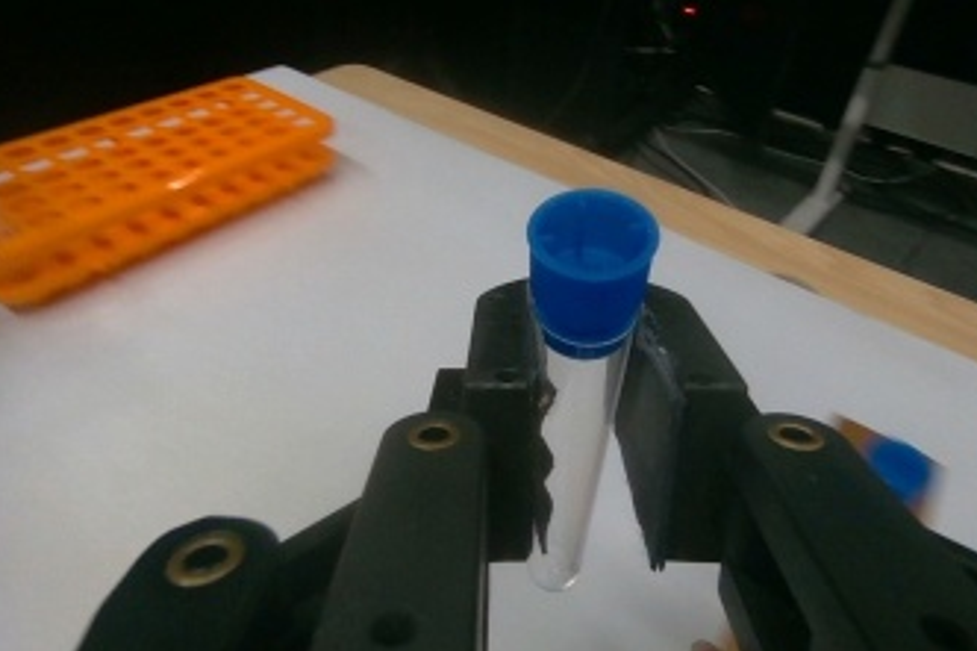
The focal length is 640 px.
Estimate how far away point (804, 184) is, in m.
1.803
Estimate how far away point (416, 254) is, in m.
0.433
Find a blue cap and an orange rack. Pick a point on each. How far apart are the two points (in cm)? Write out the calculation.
Blue cap: at (590, 225), depth ≈ 7.3 cm
Orange rack: at (122, 181), depth ≈ 39.8 cm
Offset in the image plane ≈ 26.2 cm
Depth offset = 39.8 − 7.3 = 32.5 cm
Straight-line distance = √(offset in the image plane² + depth offset²) = √(26.2² + 32.5²) = 41.7 cm
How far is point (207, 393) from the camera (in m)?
0.333
